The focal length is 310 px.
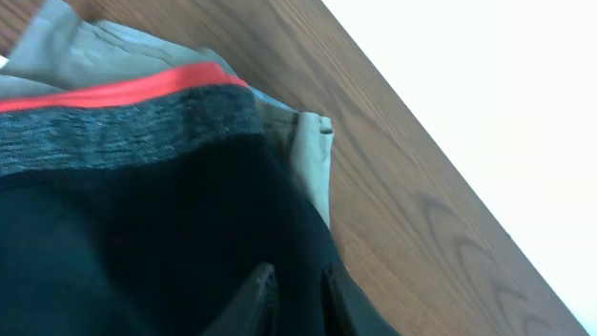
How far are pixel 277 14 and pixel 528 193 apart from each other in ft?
1.392

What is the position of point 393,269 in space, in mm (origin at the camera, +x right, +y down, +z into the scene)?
(116, 124, 377)

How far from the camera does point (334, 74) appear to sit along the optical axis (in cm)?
39.0

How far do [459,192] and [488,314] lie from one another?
0.606 feet

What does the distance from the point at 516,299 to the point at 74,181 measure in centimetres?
61.7

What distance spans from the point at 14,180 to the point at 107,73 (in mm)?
98

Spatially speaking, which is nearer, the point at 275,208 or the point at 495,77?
the point at 275,208

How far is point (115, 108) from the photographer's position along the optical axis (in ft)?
0.709

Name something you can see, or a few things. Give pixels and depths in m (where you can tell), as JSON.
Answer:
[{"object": "black garment", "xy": [135, 253]}, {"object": "tan garment", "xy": [312, 152], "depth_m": 0.271}]

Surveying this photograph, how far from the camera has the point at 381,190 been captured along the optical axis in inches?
15.47

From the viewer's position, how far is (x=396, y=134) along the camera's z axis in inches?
16.83

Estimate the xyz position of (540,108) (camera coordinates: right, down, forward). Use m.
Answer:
(0.279, -0.069, 0.352)

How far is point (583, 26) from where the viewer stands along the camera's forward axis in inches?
11.32

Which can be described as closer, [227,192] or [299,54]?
[227,192]

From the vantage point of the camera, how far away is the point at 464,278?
1.455ft

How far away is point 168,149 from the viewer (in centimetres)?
23.3

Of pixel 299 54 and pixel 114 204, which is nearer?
pixel 114 204

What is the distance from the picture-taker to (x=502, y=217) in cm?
50.1
